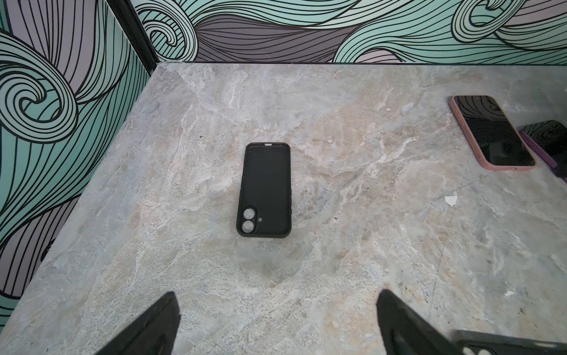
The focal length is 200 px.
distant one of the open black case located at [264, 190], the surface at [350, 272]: open black case located at [264, 190]
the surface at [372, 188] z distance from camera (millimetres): 311
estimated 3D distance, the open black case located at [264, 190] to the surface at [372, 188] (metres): 0.161
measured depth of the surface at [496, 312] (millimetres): 231
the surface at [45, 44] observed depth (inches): 11.8
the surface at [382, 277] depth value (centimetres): 24.9
